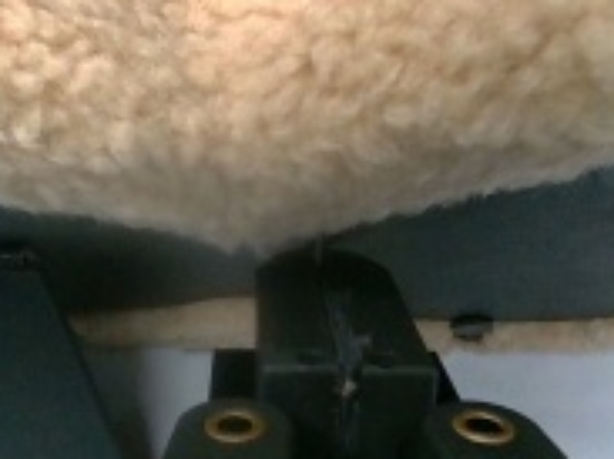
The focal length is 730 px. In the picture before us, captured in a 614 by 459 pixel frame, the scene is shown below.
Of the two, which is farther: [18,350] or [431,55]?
[18,350]

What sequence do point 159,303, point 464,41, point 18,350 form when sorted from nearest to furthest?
point 464,41
point 18,350
point 159,303

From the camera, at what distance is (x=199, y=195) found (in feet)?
0.259

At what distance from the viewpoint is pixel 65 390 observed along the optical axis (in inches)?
4.65

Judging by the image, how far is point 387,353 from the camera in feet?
0.262

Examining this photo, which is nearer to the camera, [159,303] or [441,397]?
[441,397]

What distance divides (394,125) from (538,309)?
10.2 centimetres

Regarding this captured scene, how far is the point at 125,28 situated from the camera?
7.1 cm

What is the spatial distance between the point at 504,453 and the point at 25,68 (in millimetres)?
58

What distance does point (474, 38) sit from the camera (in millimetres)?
67

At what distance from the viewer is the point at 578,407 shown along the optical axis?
16.4cm

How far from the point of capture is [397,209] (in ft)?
0.274

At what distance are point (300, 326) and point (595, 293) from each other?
0.081 m

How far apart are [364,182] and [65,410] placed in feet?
0.241

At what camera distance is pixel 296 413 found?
7.9 centimetres

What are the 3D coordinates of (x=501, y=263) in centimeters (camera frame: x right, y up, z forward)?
(3.0, -0.5, 11.8)

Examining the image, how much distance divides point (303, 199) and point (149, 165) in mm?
17

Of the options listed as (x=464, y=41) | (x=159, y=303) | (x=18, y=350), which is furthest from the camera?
(x=159, y=303)

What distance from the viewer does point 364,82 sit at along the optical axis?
0.070m

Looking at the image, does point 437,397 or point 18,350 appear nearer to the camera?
point 437,397

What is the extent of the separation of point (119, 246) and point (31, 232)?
1.4 cm

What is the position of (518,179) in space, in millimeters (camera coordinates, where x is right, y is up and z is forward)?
(21, 5, 77)

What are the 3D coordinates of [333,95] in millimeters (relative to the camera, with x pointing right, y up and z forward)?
(2, 13, 71)
